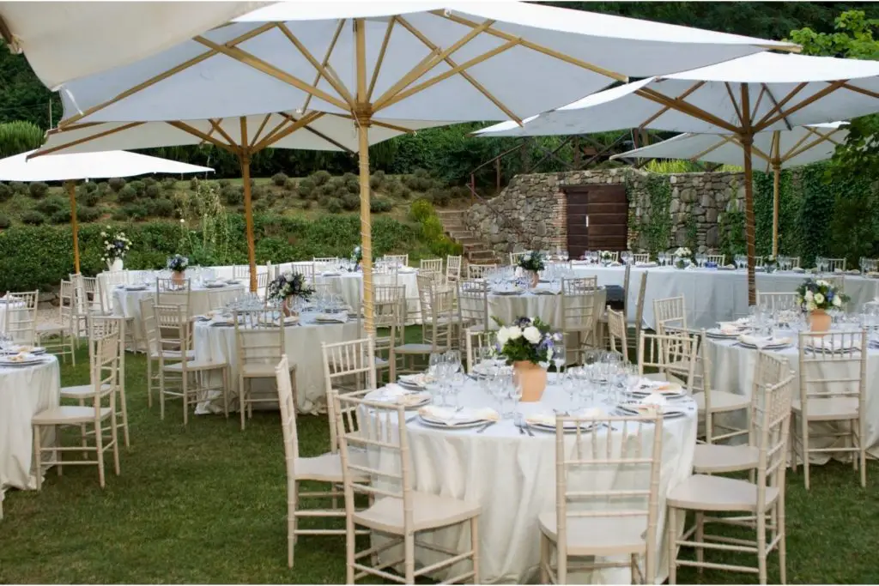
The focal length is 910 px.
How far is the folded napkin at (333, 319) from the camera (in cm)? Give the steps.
Edges: (315, 318), (348, 318)
Real size: about 31.4 cm
Size in the image = 348 - 315 = 33 px
Distance = focal length * real size / size in the image = 910 * 31.4 / 33 = 865.9 cm
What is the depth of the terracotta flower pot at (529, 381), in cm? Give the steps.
Edges: (527, 360), (527, 402)
Real size: about 22.4 cm
Size in the image = 402 - 360 = 42 px
Distance = focal length * real size / size in the image = 910 * 22.4 / 42 = 485.3 cm
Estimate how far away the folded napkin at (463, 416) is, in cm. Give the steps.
Edges: (417, 414), (499, 419)
Real size: about 40.4 cm
Size in the image = sqrt((499 - 417)^2 + (419 - 414)^2) = 82 px
Distance = focal length * real size / size in the image = 910 * 40.4 / 82 = 448.3 cm
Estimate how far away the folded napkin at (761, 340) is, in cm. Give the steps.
Edges: (737, 339), (790, 344)
Real size: about 39.5 cm
Size in the image = sqrt((790 - 737)^2 + (344 - 339)^2) = 53 px
Distance = focal length * real size / size in the image = 910 * 39.5 / 53 = 678.2 cm
